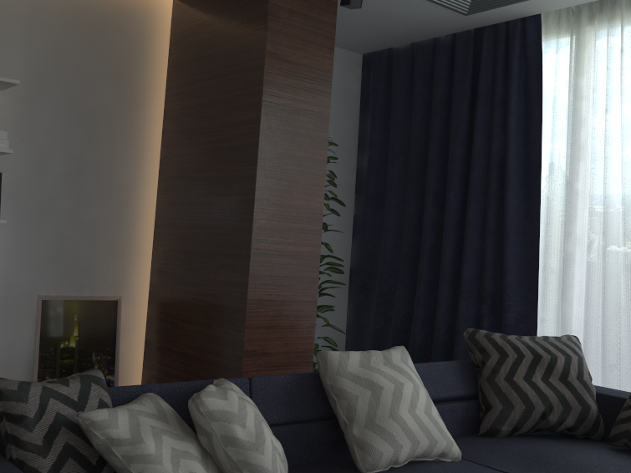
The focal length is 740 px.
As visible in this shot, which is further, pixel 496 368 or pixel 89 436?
pixel 496 368

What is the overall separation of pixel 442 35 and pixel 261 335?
96.8 inches

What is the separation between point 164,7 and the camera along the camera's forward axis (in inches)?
182

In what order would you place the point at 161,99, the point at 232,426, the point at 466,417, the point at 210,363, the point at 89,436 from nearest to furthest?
the point at 89,436 < the point at 232,426 < the point at 466,417 < the point at 210,363 < the point at 161,99

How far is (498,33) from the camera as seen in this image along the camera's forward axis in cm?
460

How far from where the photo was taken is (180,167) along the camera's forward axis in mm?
4308

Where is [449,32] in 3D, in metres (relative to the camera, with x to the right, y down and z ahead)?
(0.89, -1.36, 4.83)

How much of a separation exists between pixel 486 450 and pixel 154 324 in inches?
87.2

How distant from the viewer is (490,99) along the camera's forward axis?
4638 millimetres

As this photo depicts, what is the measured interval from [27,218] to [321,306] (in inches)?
69.9

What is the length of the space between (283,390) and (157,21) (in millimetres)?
2859

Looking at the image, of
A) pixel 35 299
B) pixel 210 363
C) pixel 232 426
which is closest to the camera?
pixel 232 426

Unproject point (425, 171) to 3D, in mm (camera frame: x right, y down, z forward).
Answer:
(760, -446, 5053)

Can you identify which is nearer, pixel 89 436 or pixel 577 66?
pixel 89 436

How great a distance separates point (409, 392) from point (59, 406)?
1274mm

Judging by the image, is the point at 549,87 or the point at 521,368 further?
the point at 549,87

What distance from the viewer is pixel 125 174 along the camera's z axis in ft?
14.8

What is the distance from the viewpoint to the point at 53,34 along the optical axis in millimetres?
4188

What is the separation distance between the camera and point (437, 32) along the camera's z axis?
4845mm

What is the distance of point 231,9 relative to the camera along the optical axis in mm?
3986

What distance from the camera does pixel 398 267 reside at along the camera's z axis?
5.17 metres

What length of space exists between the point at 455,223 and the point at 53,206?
246cm

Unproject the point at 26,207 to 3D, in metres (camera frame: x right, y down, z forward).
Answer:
(-1.61, -0.16, 4.14)
